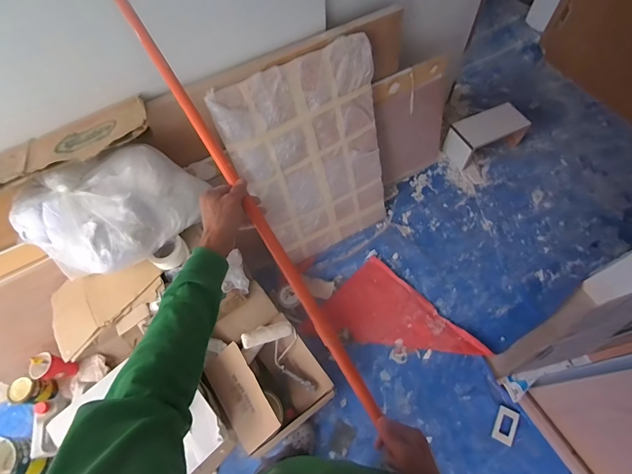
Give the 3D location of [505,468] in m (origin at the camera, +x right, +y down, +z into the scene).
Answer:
(0.711, 0.867, 1.324)

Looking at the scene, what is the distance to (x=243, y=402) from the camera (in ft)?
3.990

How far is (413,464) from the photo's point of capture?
1.622 ft

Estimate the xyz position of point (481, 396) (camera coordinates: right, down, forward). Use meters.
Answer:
(0.664, 0.638, 1.420)

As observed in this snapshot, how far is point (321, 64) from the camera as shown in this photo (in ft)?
3.994

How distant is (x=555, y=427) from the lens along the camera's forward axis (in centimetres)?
127.9

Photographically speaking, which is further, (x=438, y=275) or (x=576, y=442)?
(x=438, y=275)

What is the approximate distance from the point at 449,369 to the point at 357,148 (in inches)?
39.07

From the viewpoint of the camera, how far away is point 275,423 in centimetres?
114.0

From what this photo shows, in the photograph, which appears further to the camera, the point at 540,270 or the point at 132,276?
the point at 540,270

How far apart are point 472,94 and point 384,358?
1775mm

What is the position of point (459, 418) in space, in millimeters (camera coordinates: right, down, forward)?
(569, 718, 1401)

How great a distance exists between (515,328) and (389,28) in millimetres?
1347

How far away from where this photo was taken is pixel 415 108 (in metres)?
1.599

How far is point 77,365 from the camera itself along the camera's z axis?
4.949 feet

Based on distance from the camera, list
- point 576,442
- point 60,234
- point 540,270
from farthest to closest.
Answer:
point 540,270
point 576,442
point 60,234

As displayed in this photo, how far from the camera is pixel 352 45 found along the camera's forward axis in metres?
1.209

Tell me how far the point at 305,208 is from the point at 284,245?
0.188 m

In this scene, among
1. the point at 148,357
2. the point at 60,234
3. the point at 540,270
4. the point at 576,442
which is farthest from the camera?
the point at 540,270

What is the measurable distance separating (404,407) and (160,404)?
50.72 inches

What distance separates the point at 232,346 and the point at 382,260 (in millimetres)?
799

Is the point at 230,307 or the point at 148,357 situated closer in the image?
the point at 148,357

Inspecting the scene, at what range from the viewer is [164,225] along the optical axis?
3.411ft
